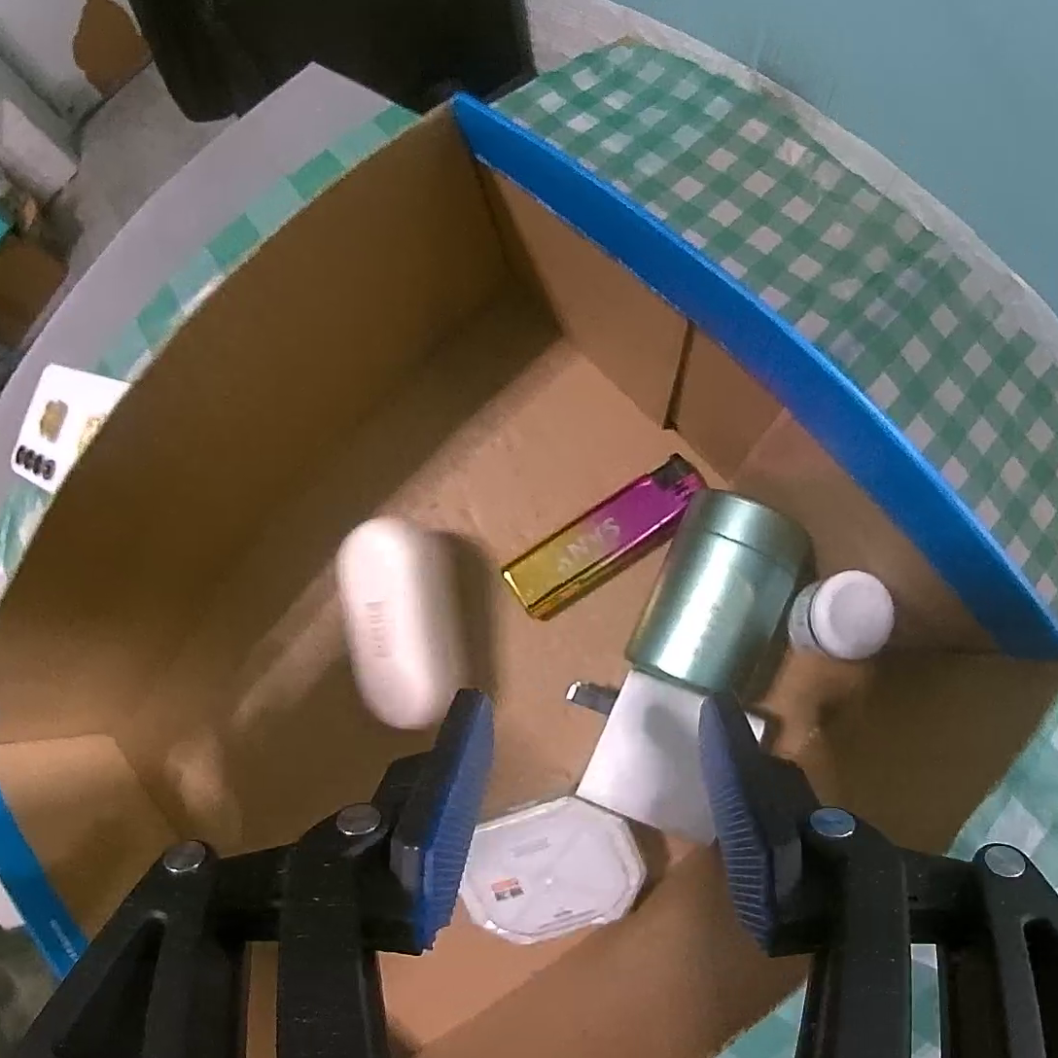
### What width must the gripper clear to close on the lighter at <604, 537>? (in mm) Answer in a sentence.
I'd say 25 millimetres.

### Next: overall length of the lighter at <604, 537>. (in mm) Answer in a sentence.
My estimate is 80 millimetres.

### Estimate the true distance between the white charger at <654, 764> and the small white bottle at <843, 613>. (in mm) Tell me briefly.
Somewhere around 77 millimetres.

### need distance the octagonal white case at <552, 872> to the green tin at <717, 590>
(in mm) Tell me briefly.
About 113 millimetres, straight-line.

